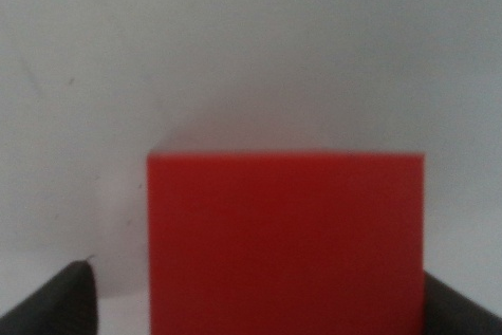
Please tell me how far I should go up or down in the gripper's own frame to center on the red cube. 0.6 inches up
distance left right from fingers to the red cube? 0.3 inches right
